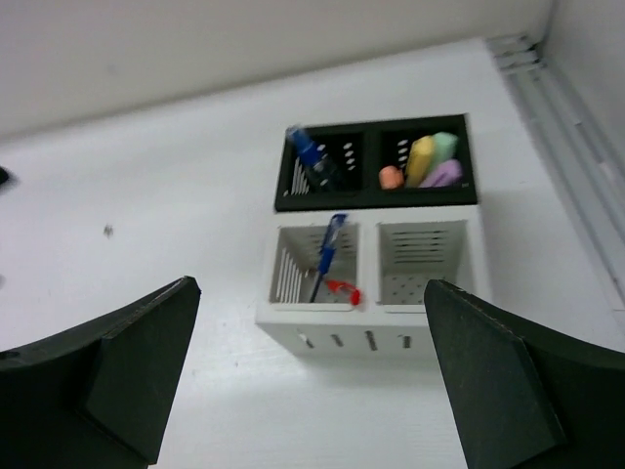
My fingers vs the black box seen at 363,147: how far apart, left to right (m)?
right: 0.053 meters
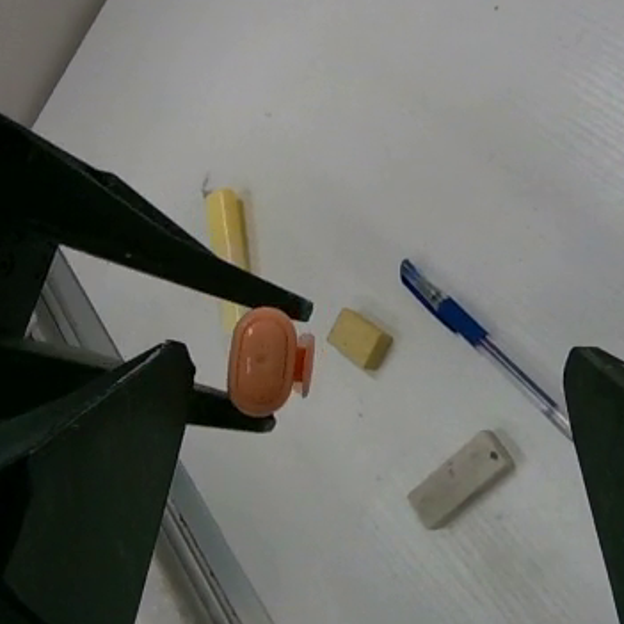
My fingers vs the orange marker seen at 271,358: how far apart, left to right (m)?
left: 0.024 meters
